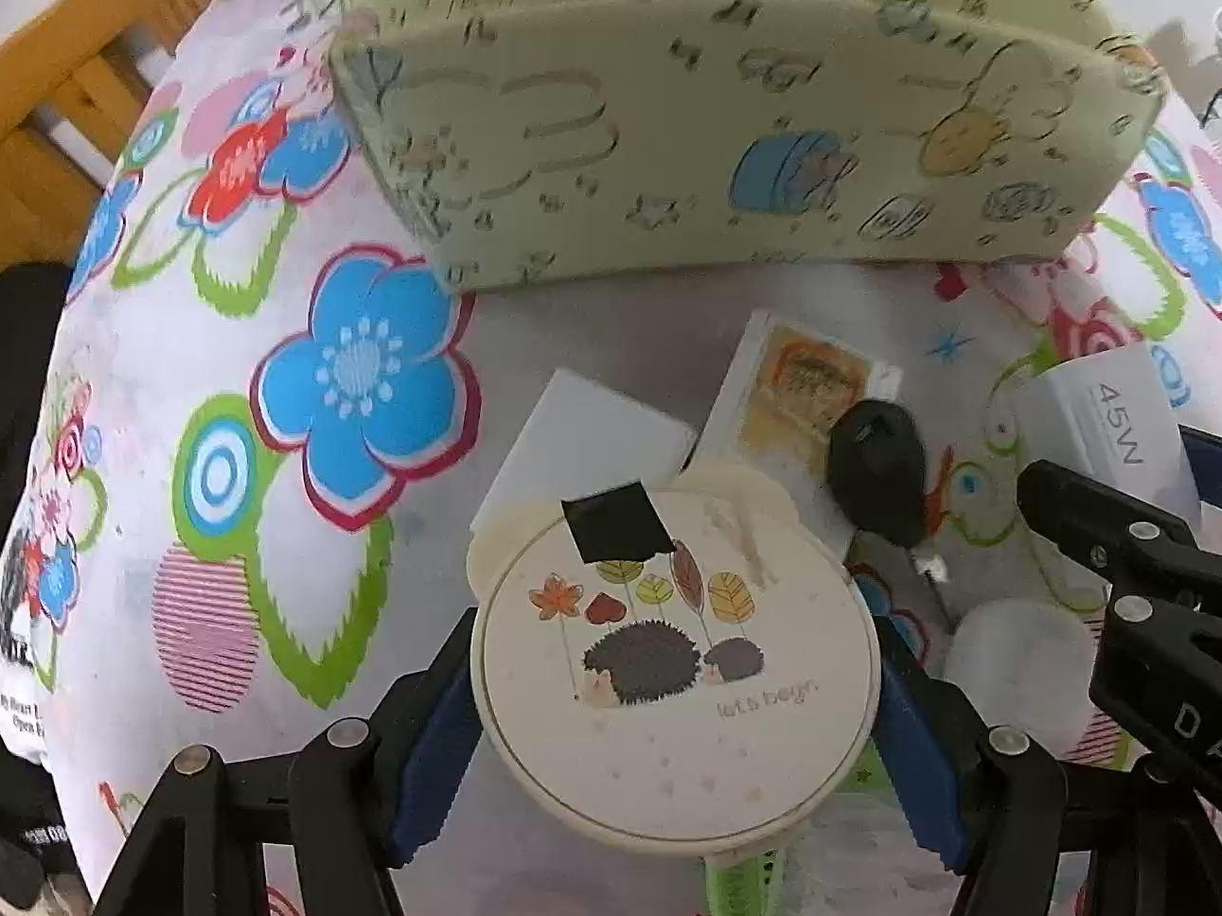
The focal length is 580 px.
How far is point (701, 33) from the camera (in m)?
0.082
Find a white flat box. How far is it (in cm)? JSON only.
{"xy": [593, 438], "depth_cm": 13.6}
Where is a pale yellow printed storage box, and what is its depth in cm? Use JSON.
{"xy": [744, 135], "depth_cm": 11.0}
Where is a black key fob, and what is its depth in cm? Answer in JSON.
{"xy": [879, 471], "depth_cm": 12.9}
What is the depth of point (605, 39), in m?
0.082
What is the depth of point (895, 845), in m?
0.115
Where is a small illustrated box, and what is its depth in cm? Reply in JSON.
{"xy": [800, 381], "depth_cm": 14.4}
